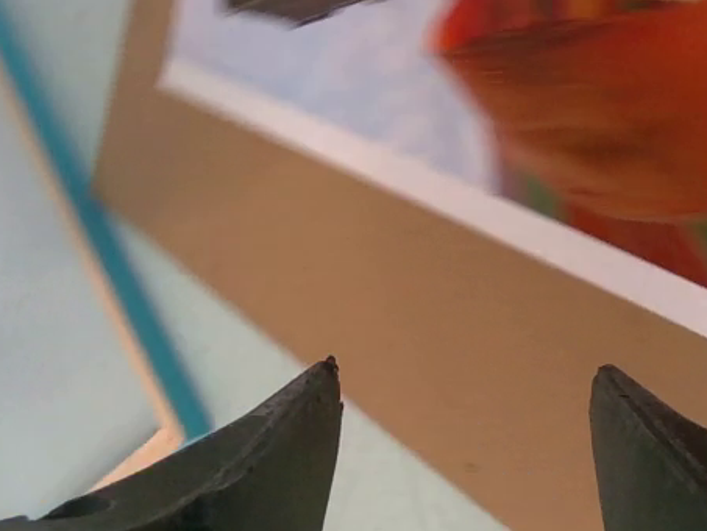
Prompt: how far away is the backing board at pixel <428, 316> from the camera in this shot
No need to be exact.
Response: 30 cm

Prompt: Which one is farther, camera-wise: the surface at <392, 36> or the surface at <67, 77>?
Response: the surface at <67, 77>

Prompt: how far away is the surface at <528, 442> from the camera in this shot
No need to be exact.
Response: 28 cm

